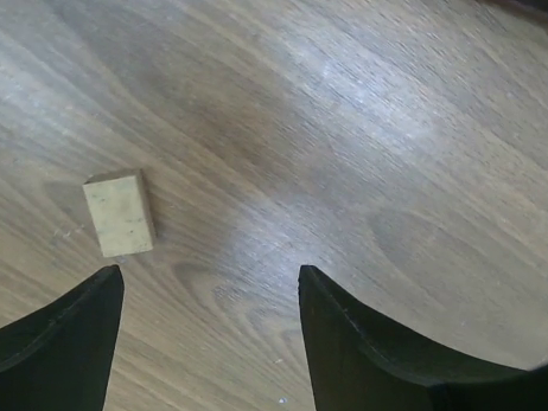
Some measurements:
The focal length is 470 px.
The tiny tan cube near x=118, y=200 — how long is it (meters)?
0.034

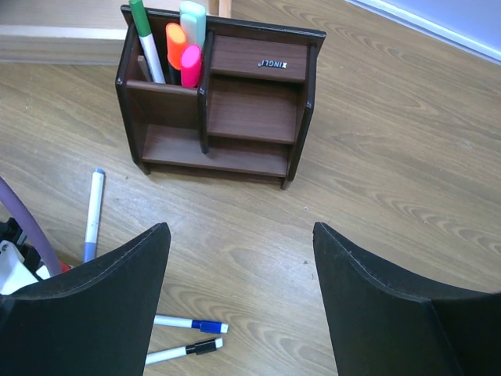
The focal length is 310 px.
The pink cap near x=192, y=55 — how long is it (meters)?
0.037

